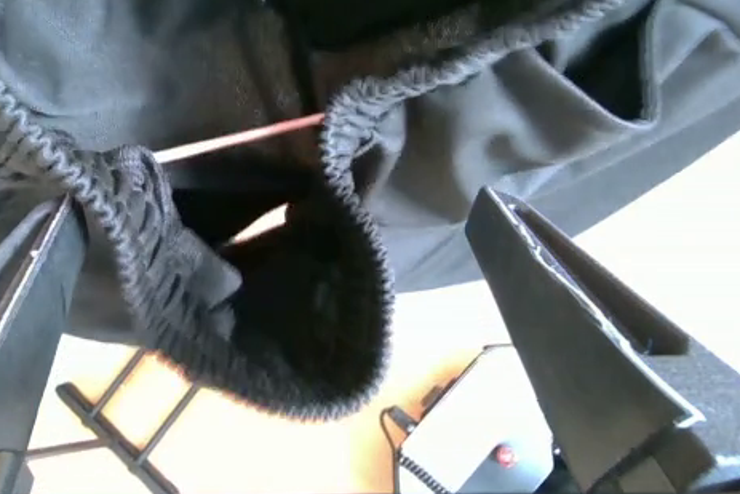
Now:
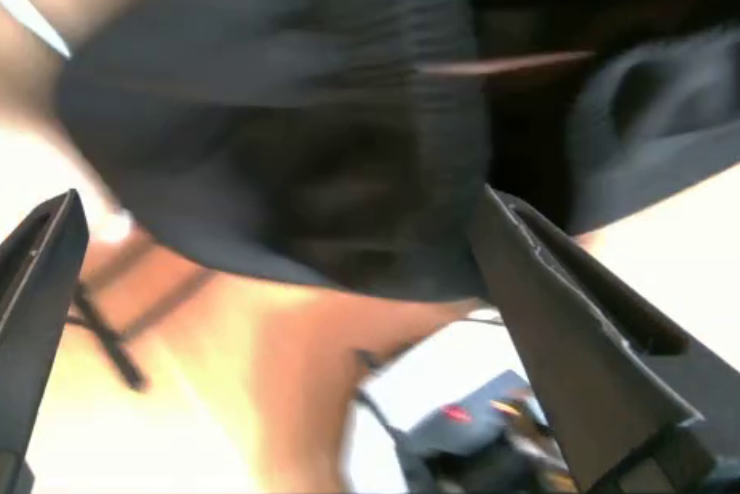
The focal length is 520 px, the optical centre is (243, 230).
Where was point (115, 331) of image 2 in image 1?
[137, 445]
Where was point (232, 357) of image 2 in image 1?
[261, 446]
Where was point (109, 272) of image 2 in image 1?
[118, 384]
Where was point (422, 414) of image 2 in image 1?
[472, 470]
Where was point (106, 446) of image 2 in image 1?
out of view
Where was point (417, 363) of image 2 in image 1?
[452, 413]
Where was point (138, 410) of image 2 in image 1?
out of view
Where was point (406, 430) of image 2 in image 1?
[460, 493]
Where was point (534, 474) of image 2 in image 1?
out of view
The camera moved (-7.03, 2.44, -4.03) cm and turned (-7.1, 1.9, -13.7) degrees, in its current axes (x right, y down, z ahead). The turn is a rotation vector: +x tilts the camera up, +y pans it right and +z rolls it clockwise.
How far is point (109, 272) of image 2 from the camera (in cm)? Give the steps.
In image 1: (118, 384)
Lens distortion: small
Corrected for the turn = (118, 384) rotated by (7.1, -1.9, 13.7) degrees = (78, 283)
Disparity in x = 78 - 109 = -31 px
Pixels from centre = 78 - 243 = -165 px
Depth = (focal length · move right - pixels from centre · move ahead) / disparity = (520 · (-7.03) - (-165) · (-4.03)) / (-31) = (-3655.6 - 664.95) / (-31) = -4320.55 / (-31) = 139.4 cm
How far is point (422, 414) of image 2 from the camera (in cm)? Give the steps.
In image 1: (472, 470)
Lens distortion: small
Corrected for the turn = (472, 470) rotated by (7.1, -1.9, 13.7) degrees = (389, 435)
Disparity in x = 389 - 422 = -33 px
Pixels from centre = 389 - 243 = 146 px
Depth = (focal length · move right - pixels from centre · move ahead) / disparity = (520 · (-7.03) - 146 · (-4.03)) / (-33) = (-3655.6 - (-588.38)) / (-33) = -3067.22 / (-33) = 92.9 cm
